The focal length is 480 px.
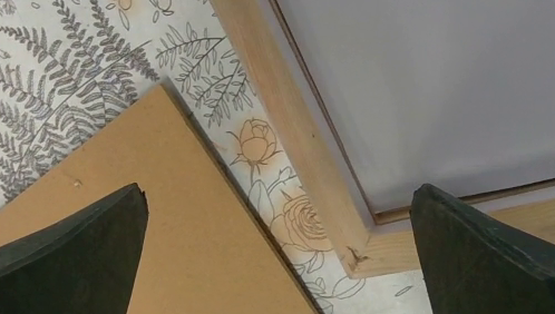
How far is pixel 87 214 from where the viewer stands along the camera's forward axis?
0.117 meters

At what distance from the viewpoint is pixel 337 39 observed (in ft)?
0.512

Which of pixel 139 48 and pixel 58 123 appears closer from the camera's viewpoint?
pixel 139 48

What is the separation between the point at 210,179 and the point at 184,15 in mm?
67

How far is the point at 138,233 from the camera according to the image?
0.144m

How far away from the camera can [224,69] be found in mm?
183

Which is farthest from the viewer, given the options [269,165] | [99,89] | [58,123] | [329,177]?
[58,123]

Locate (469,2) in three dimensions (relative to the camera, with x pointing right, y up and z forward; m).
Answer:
(0.056, 0.045, 0.137)

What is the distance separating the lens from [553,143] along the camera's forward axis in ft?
0.463

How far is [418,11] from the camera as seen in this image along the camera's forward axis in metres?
0.143

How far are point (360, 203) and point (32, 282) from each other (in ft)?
0.345

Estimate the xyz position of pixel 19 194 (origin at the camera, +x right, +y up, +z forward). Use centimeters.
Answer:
(-15.0, -2.2, 28.0)

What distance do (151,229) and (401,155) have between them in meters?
0.131

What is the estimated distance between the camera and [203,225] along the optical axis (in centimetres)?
21.5

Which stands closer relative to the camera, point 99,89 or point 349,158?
point 349,158

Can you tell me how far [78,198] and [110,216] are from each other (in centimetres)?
14.2

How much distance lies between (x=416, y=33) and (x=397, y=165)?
0.044m

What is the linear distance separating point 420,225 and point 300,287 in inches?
3.20

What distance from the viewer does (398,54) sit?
0.493 ft

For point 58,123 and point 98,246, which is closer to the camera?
point 98,246

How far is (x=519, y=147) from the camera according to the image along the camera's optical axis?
0.476 feet

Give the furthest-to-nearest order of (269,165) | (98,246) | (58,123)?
(58,123) → (269,165) → (98,246)

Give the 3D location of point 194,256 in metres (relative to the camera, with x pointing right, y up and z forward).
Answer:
(-0.039, -0.046, 0.228)
